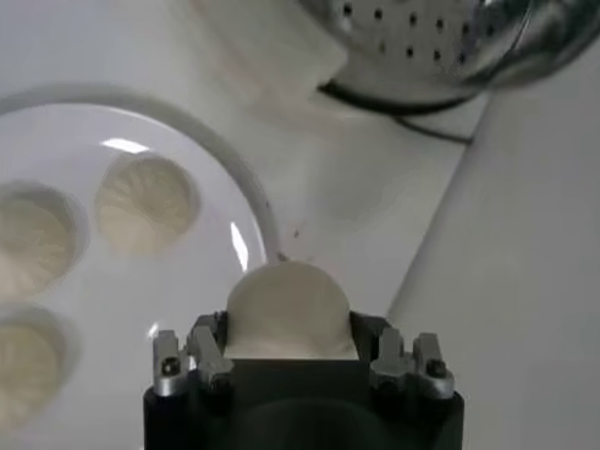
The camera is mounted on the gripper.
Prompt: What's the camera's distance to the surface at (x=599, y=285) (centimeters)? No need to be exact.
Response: about 62 centimeters

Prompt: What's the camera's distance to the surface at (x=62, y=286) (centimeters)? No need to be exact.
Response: about 33 centimeters

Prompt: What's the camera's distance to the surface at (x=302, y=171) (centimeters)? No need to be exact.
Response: about 42 centimeters

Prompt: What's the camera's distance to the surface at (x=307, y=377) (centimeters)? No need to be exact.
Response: about 16 centimeters

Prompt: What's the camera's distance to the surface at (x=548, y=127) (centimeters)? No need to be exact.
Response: about 57 centimeters

